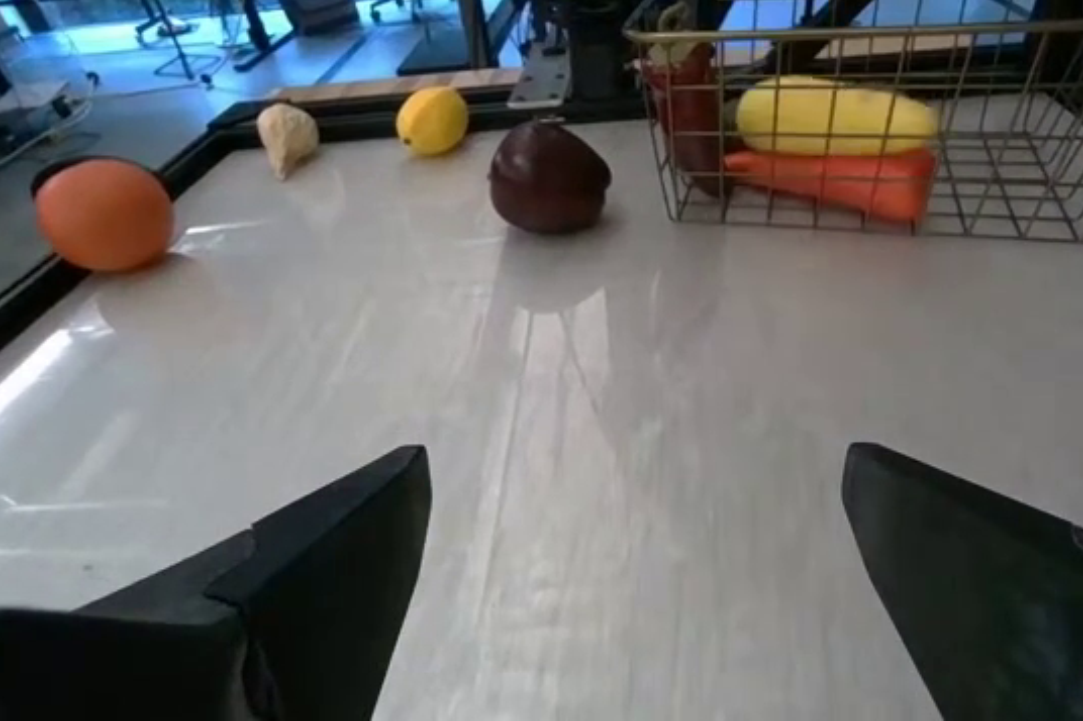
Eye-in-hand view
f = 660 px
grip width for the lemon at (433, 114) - 5.7 cm
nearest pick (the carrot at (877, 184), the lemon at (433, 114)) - the carrot
